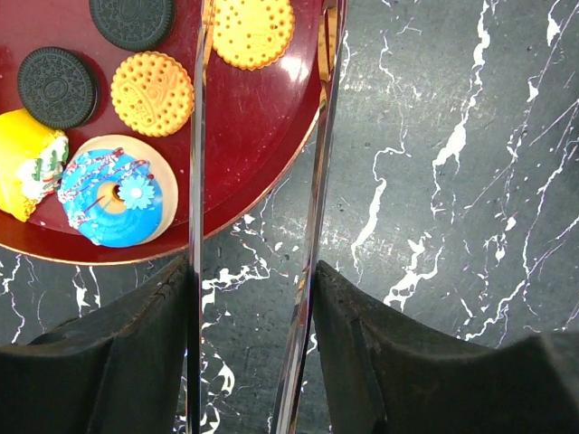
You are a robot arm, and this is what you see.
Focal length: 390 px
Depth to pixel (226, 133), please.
Around 0.240 metres.
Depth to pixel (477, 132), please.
Around 0.250 metres.
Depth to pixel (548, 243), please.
Around 0.275 metres.
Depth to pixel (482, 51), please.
Around 0.236 metres.
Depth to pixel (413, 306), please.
Around 0.286 metres.
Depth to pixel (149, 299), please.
Around 0.098 metres.
